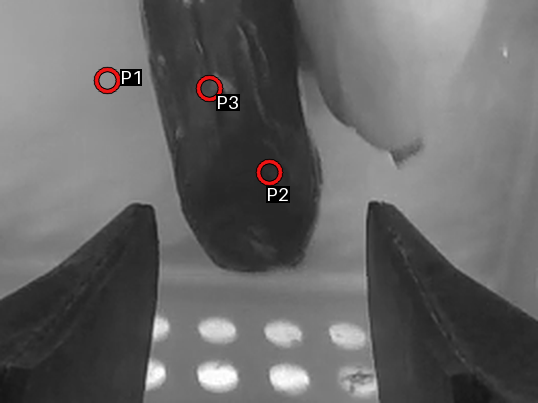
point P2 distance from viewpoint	151 millimetres
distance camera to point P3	143 millimetres
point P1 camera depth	176 millimetres
